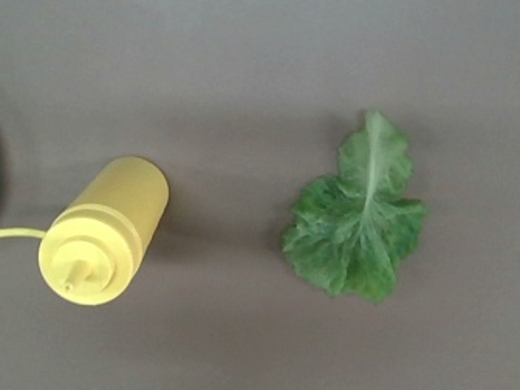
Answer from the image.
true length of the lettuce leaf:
15.4 cm.
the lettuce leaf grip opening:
10.8 cm.
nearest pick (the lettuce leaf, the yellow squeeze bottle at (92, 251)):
The yellow squeeze bottle.
